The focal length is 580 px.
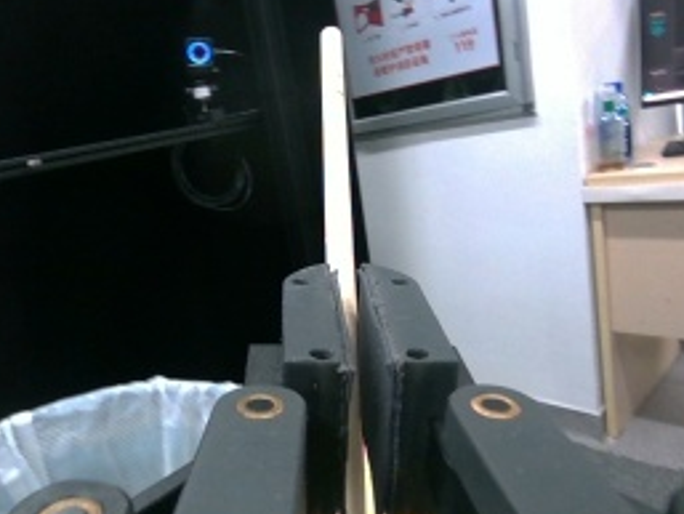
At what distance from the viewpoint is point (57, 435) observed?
1.074ft

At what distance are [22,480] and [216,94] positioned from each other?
1425 mm

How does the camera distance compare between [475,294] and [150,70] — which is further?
[475,294]

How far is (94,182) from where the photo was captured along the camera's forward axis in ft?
4.576

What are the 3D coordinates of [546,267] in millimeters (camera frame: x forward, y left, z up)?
(1632, -557, -31)

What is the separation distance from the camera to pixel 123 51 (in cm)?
141.7

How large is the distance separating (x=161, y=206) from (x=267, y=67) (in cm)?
48.3

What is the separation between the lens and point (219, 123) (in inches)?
63.26

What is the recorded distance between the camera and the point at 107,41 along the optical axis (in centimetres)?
138.6

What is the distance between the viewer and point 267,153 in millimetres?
1721

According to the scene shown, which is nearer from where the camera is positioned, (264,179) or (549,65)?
(549,65)

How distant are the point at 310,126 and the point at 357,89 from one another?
0.247m

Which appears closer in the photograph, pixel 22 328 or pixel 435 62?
pixel 22 328

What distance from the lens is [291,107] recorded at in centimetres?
164.1

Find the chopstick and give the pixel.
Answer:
(334, 145)

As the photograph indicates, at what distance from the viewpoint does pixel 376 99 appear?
5.882 ft

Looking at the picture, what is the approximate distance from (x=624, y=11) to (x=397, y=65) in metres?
0.593

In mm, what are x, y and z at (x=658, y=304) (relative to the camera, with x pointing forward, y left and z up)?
(1474, -773, -119)
